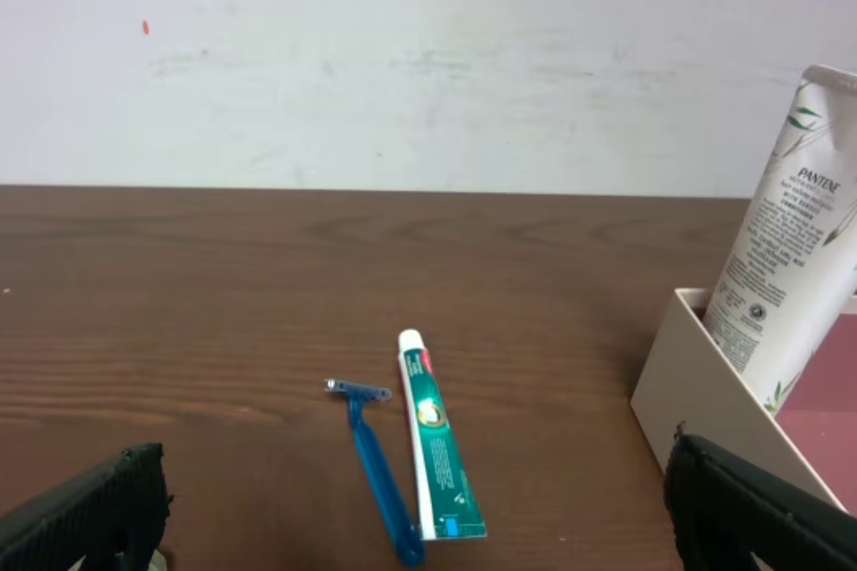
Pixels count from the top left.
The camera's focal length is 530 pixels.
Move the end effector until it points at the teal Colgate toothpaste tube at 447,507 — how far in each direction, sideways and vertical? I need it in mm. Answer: right: 21 mm and down: 147 mm
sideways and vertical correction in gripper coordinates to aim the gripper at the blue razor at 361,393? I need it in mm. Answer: left: 28 mm and down: 140 mm
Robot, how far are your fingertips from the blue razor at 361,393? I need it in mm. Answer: 245 mm
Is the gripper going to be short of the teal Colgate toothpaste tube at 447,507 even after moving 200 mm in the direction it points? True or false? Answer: false
